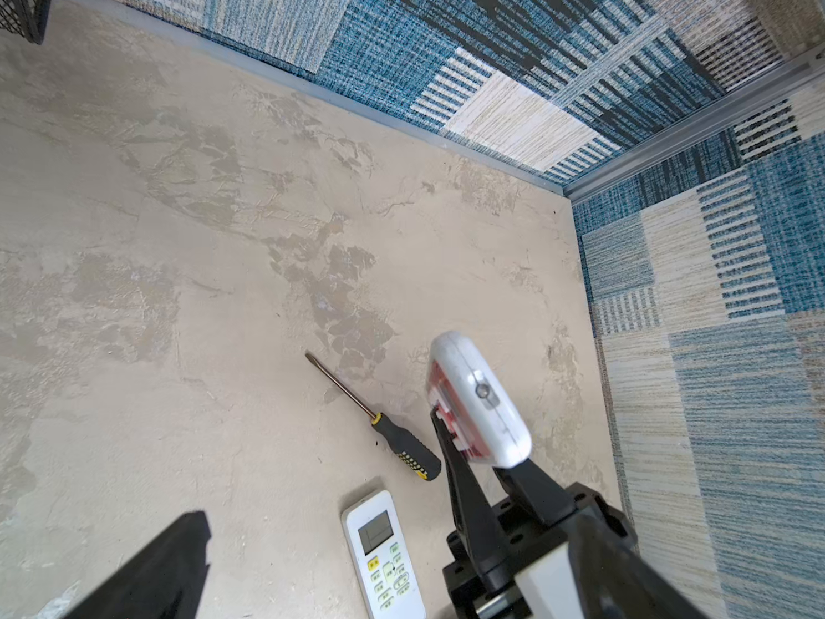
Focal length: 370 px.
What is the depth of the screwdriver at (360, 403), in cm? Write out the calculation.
Real size: about 19.0 cm
Edges: (305, 352), (437, 475)
Size in pixels = sqrt((437 - 305)^2 + (475 - 352)^2) = 180 px
Depth = focal length * real size / size in pixels = 370 * 19.0 / 180 = 39.1 cm
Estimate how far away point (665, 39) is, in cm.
47.3
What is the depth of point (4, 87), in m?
0.293
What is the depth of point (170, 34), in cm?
37.8
